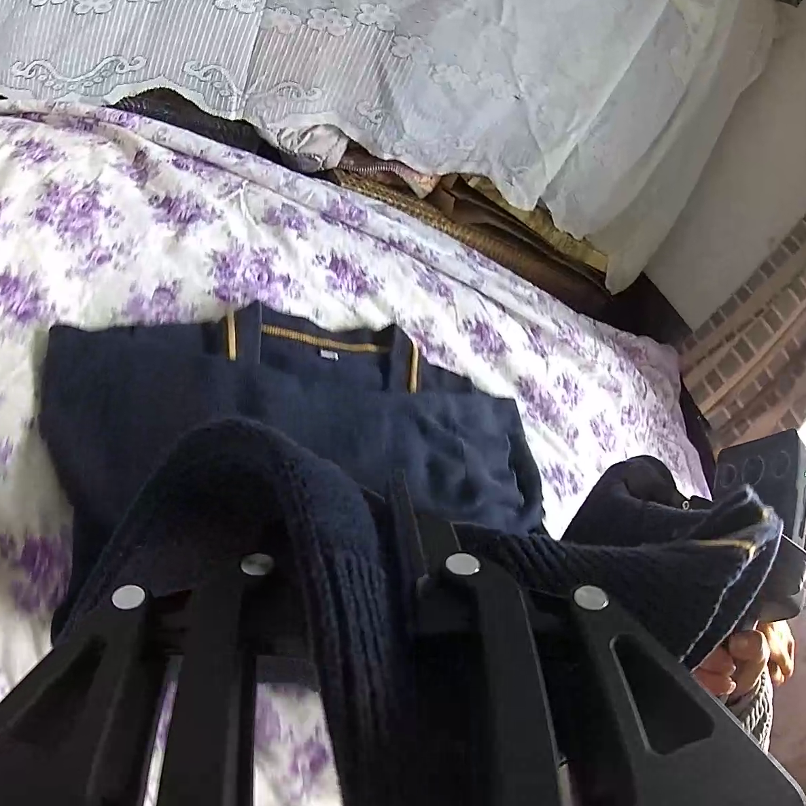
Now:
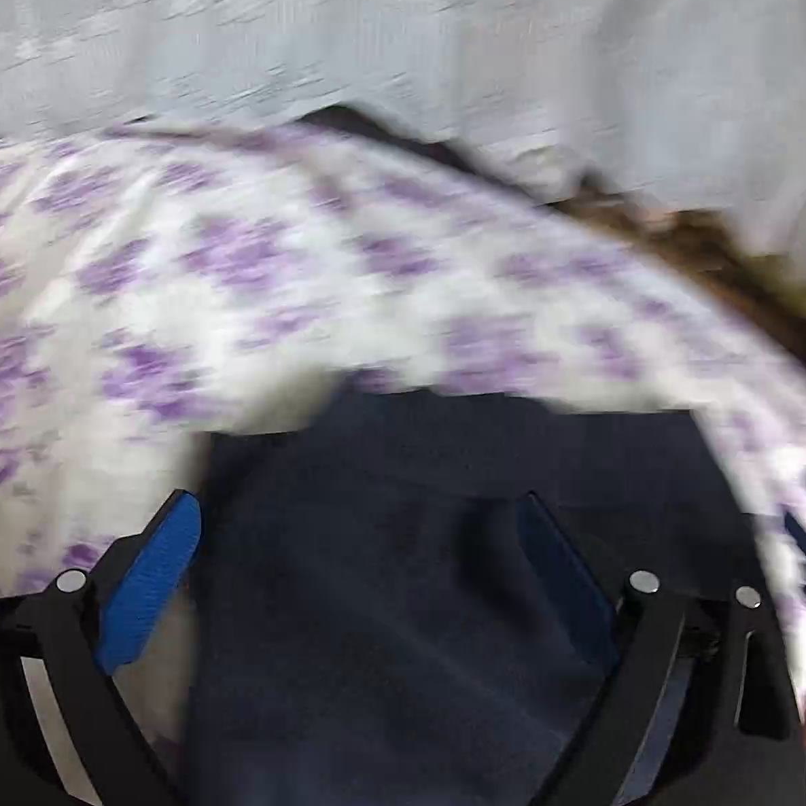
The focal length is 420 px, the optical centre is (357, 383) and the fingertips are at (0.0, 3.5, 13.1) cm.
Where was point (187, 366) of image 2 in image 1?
[37, 287]
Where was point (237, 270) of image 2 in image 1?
[70, 221]
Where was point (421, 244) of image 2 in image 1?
[199, 201]
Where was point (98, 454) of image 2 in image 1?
out of view
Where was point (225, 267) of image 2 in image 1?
[62, 219]
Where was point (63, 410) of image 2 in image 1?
out of view
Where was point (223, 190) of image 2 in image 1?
[60, 162]
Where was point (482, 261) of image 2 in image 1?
[246, 213]
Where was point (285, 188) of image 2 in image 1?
[104, 160]
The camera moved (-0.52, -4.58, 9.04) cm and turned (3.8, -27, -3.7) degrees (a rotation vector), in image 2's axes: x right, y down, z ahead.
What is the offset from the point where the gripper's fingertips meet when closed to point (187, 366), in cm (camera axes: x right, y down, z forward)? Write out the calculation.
Same point in image 1: (37, 287)
Lens distortion: too large to triangulate
Depth by eye: about 18.1 cm
Right of the camera: about -7.8 cm
Down from the camera: about -0.8 cm
Offset = (right, down, depth) - fingertips = (-7.8, -0.8, 18.1) - (0.0, 3.5, 13.1) = (-7.8, -4.3, 5.0) cm
If I closed now, would that point be between the fingertips? no
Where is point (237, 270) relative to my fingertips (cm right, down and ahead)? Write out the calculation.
Same point in image 1: (70, 221)
Lens distortion: too large to triangulate
Depth by eye: about 21.8 cm
Right of the camera: about -6.6 cm
Down from the camera: about -6.2 cm
Offset = (right, down, depth) - fingertips = (-6.6, -6.2, 21.8) - (0.0, 3.5, 13.1) = (-6.6, -9.7, 8.7) cm
If I closed now, would that point be between the fingertips? no
